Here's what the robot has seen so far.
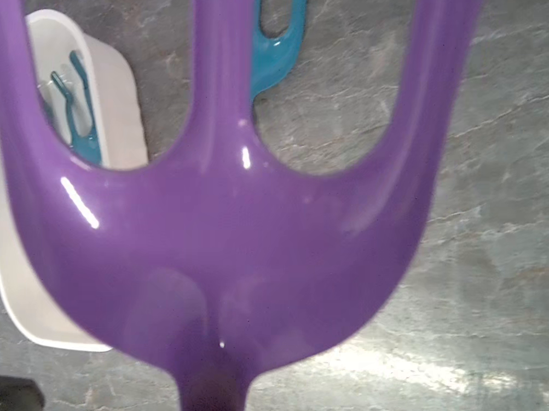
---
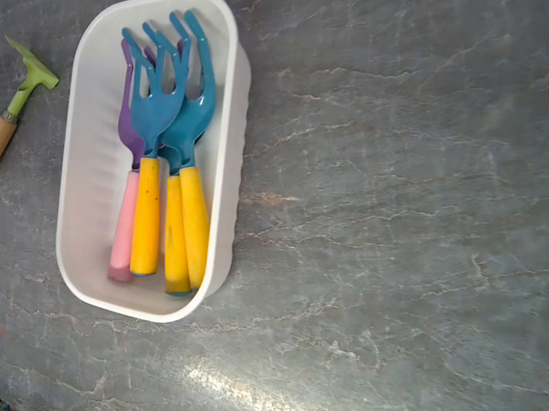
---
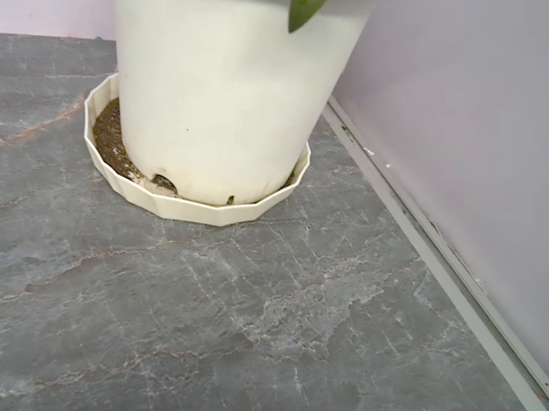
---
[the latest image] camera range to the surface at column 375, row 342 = 21.2 cm
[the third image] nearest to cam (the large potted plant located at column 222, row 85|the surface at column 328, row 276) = the large potted plant located at column 222, row 85
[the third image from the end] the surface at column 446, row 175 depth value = 24.6 cm
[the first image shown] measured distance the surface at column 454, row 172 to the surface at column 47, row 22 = 29.3 cm
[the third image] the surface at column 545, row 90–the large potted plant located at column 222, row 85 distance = 22.5 cm
